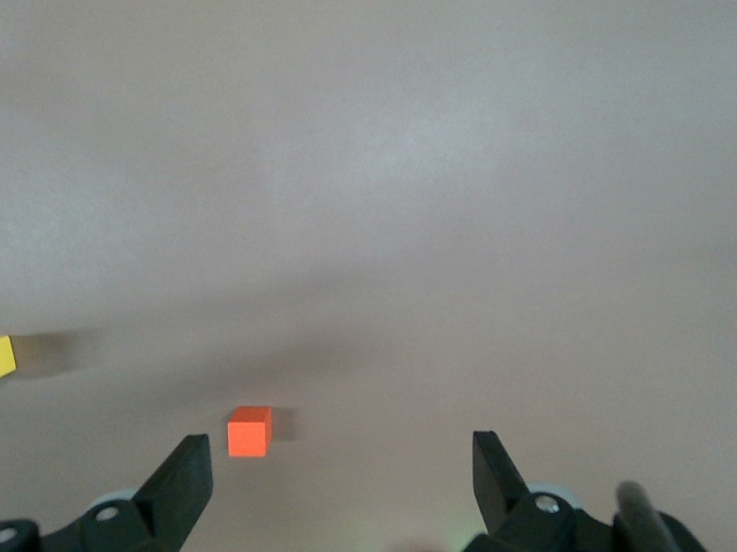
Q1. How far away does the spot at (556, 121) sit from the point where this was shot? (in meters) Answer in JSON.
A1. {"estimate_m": 0.590}

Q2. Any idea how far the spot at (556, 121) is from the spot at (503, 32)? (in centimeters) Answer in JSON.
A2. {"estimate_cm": 13.3}

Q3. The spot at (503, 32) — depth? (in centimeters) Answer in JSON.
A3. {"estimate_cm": 56.9}

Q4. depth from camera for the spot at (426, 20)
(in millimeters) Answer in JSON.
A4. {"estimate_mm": 563}

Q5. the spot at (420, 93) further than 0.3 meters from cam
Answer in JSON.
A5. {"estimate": true}

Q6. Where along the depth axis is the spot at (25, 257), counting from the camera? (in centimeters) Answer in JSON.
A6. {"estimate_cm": 59.4}

